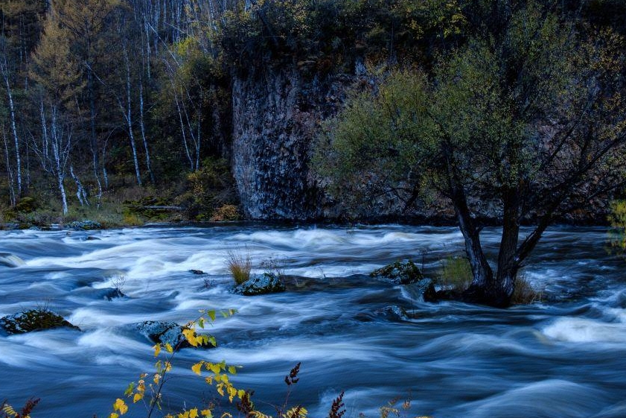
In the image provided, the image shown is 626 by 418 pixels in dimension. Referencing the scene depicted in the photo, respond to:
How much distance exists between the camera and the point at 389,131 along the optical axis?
38.3ft

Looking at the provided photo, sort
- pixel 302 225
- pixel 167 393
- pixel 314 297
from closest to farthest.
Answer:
pixel 167 393 → pixel 314 297 → pixel 302 225

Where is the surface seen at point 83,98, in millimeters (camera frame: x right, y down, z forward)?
(-17701, -8508, 41951)

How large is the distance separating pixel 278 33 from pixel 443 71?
18.9 metres

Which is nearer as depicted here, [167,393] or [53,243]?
[167,393]

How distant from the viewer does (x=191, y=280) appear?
609 inches

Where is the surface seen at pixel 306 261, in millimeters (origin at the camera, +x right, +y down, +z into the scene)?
(-217, 1830, 18537)

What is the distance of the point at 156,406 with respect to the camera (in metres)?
6.80

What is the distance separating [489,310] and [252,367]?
18.2ft

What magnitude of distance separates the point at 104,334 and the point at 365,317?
5203 millimetres

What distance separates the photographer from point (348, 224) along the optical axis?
2608 cm

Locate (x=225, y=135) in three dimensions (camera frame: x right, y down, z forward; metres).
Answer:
(-5.71, -4.80, 35.33)

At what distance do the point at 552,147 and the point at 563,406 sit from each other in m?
17.1

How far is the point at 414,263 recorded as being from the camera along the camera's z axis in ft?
54.8

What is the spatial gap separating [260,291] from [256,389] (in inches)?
223

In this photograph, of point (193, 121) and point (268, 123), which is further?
point (193, 121)

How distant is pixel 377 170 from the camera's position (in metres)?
12.4

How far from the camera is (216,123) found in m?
36.5

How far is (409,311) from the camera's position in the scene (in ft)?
38.1

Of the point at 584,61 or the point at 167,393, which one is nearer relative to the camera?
the point at 167,393

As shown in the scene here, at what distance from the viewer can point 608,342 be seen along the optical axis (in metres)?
9.42

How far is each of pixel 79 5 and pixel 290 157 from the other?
24451mm

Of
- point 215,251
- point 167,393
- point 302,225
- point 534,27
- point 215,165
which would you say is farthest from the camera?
point 215,165
